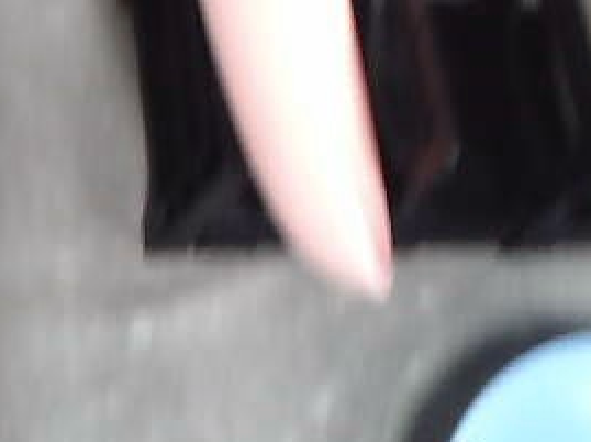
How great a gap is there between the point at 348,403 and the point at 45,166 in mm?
144

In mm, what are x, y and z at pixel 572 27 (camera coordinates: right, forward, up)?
(102, 383, 71)

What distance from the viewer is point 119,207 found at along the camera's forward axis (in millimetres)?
366

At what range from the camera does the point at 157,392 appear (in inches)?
13.64

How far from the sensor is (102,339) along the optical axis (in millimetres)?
345

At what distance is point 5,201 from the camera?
13.69 inches

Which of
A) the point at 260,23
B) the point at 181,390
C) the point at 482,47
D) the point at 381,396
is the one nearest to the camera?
the point at 260,23

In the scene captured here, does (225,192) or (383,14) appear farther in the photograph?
(383,14)

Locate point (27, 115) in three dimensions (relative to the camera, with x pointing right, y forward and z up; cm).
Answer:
(-9.9, 36.3, 3.9)

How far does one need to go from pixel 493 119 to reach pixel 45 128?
0.615 feet

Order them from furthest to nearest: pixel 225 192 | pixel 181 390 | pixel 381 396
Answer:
pixel 381 396, pixel 181 390, pixel 225 192

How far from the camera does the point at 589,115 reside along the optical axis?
1.236ft

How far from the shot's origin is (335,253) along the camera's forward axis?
281 millimetres

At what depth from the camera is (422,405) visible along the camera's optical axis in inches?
15.47

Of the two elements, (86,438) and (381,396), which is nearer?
(86,438)

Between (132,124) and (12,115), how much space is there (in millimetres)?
46

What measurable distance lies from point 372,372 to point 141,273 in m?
0.098

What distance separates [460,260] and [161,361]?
0.143 m

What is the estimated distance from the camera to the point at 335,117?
261mm

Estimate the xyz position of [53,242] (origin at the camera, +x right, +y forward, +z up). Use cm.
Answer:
(-8.6, 35.0, -0.8)

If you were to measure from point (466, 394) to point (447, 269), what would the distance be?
53mm

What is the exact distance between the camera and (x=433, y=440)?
0.389m

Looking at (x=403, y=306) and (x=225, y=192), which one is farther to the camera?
(x=403, y=306)
